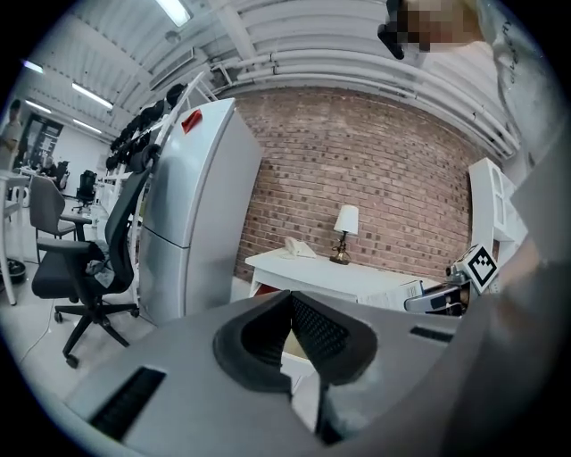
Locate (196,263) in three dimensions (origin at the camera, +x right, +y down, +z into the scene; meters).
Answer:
(-0.493, 0.203, 0.638)

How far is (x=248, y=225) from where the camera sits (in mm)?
1117

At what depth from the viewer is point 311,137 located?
1054 millimetres

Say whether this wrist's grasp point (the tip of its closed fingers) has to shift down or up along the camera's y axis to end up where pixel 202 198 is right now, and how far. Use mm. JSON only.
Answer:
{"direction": "up", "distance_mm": 192}

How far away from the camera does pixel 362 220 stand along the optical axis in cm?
93.1

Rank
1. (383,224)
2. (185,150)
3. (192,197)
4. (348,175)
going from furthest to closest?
1. (348,175)
2. (383,224)
3. (185,150)
4. (192,197)

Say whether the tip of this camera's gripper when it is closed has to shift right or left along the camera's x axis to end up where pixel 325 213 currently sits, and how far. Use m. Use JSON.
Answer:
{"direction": "right", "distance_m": 0.279}

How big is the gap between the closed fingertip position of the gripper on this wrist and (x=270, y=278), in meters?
0.415

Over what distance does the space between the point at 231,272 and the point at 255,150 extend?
0.992 m

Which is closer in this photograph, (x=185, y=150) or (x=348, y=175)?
(x=185, y=150)

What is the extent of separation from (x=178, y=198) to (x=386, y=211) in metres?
1.342

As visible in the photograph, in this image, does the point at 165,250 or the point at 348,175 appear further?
the point at 348,175

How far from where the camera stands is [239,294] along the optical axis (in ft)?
3.581

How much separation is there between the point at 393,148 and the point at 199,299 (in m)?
1.874

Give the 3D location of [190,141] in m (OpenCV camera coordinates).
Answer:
(-0.532, -0.468, 0.571)

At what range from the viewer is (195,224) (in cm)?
59.1

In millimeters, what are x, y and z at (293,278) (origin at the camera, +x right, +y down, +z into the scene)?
(21, 167, 419)

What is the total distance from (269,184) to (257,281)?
82.6cm

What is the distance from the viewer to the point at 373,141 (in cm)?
93.8

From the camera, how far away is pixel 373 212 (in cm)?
91.7

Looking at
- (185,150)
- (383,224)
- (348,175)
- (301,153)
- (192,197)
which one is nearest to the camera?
(192,197)

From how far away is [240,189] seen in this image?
894 mm

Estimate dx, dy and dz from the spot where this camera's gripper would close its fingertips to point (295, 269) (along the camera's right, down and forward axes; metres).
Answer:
(0.025, 0.112, 0.398)

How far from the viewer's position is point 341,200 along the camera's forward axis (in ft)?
3.200

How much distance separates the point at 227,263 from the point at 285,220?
0.556 m

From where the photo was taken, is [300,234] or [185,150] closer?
[185,150]

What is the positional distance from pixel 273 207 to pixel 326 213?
42.0 cm
